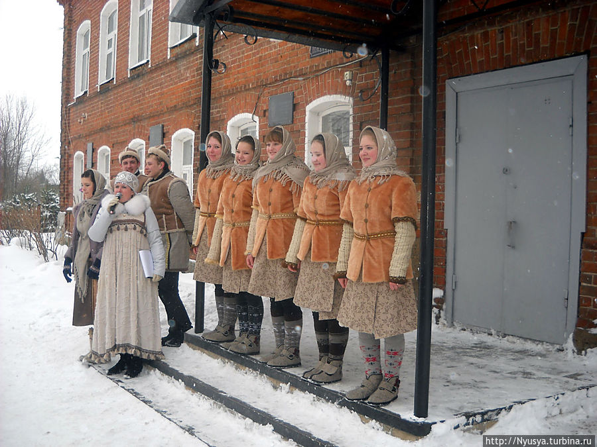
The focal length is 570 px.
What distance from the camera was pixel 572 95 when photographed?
4.91 meters

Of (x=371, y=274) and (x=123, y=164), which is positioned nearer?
(x=371, y=274)

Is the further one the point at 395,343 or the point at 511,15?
the point at 511,15

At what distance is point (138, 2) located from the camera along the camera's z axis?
13.1m

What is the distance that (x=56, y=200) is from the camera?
64.6 feet

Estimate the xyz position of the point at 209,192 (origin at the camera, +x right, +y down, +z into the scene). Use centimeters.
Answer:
(-86, -30, 546)

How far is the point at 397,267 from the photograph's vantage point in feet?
12.0

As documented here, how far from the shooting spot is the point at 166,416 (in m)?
4.26

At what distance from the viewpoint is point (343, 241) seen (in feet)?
13.5

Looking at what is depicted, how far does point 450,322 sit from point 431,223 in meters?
2.68

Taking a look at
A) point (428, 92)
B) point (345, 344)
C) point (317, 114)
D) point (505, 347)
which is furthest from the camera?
point (317, 114)

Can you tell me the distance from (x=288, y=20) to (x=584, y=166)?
10.6 ft

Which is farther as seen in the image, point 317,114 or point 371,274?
point 317,114

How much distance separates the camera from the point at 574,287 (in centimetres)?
492

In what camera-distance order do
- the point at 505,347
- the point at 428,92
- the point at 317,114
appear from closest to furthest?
the point at 428,92
the point at 505,347
the point at 317,114

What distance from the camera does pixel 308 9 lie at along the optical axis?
5590mm

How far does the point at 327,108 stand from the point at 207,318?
3156 mm

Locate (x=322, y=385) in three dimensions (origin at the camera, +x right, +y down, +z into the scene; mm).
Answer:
(172, 1184, 4168)

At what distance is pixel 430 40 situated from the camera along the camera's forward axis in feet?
11.8

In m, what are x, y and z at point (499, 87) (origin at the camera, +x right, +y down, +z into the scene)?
(1.94, -1.32, 5.50)

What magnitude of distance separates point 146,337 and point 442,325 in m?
3.01

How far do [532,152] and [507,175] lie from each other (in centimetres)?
32

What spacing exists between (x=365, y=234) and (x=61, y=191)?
51.5 ft
